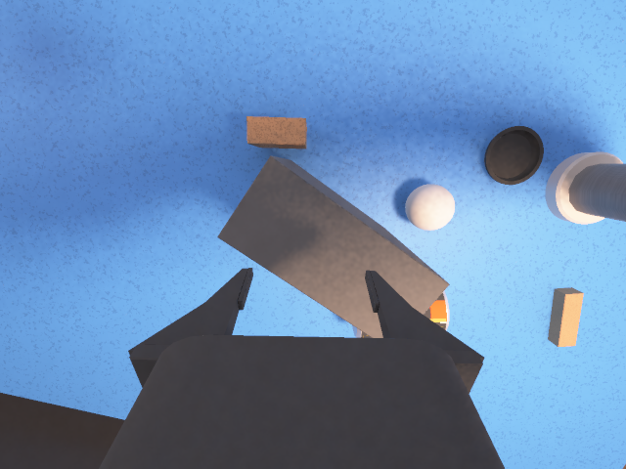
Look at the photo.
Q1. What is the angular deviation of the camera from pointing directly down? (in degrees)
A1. About 14°

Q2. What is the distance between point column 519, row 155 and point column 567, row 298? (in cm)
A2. About 20.7 cm

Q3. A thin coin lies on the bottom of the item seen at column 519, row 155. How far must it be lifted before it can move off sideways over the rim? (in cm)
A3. About 0.9 cm

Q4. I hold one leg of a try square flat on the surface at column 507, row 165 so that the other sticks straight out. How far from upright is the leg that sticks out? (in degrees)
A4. About 0°

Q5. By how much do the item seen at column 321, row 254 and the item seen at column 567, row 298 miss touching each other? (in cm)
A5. About 26.3 cm

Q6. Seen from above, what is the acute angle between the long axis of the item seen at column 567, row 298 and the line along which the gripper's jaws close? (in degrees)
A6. About 84°

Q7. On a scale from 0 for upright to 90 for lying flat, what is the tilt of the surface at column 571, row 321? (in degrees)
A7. About 90°

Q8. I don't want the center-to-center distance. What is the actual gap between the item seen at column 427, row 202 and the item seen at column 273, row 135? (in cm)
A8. About 13.8 cm

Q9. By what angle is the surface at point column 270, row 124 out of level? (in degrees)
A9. About 0°

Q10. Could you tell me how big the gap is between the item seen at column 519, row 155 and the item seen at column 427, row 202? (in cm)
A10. About 6.1 cm

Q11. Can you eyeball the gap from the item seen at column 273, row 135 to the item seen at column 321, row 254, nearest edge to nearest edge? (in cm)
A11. About 1.4 cm

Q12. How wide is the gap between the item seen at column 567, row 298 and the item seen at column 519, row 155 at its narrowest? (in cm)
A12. About 16.9 cm

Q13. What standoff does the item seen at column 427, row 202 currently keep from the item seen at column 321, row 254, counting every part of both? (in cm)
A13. About 2.8 cm

